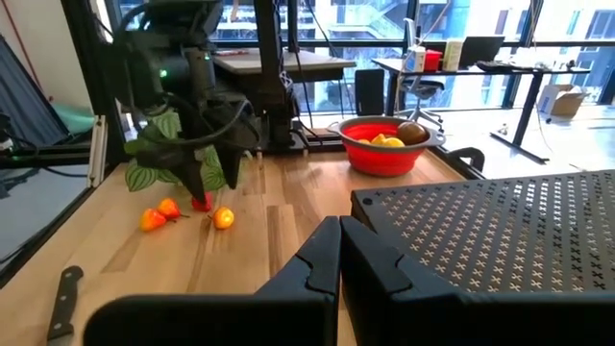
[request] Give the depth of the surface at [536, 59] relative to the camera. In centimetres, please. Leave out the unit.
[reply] 292
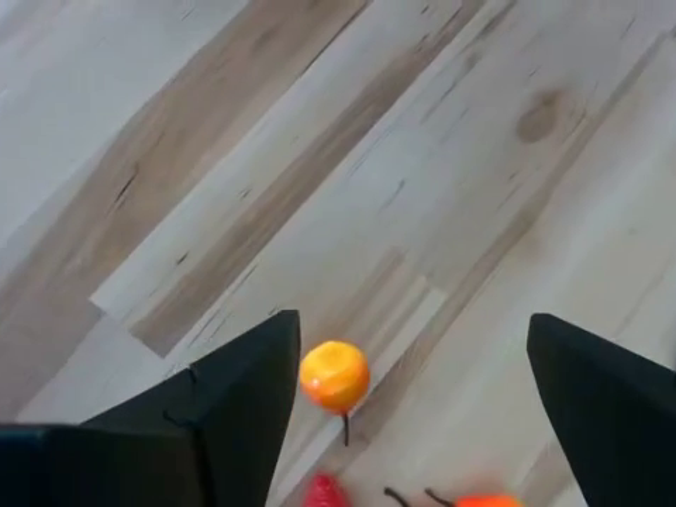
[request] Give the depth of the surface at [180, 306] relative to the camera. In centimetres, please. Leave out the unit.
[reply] 22
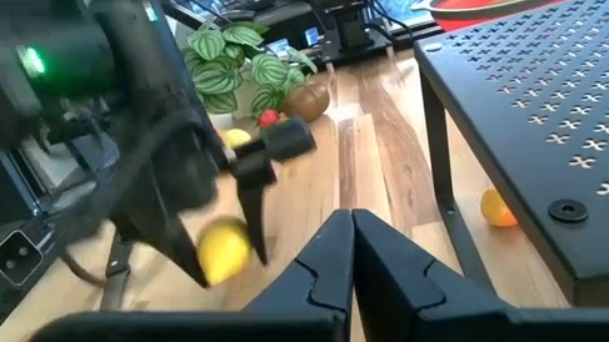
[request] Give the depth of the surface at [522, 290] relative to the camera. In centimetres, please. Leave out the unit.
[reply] 25
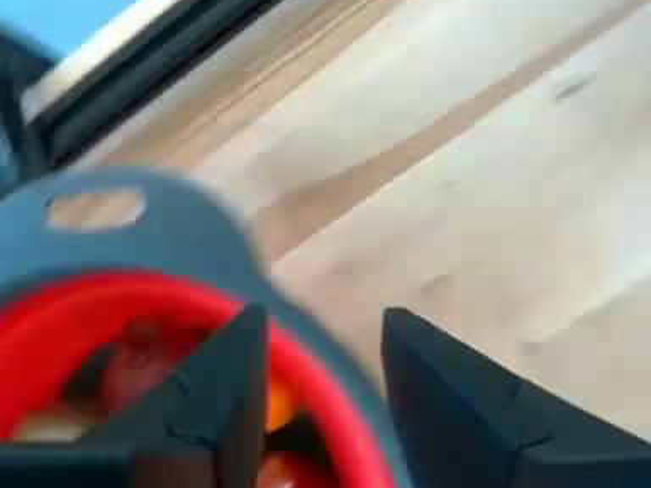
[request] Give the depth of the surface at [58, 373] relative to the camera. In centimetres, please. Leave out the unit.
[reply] 21
